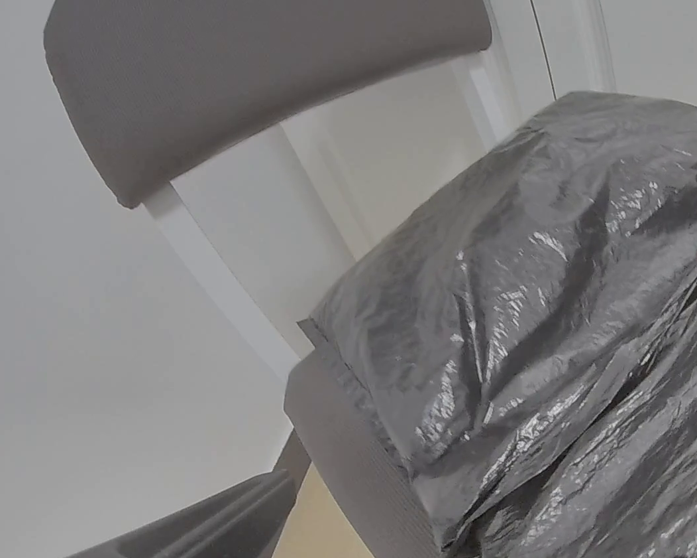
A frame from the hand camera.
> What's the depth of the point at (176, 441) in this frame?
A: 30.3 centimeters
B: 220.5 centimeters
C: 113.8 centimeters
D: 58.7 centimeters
D
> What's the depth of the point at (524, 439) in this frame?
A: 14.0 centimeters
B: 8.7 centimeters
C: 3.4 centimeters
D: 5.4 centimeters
B
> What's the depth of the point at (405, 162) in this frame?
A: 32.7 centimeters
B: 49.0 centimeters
B
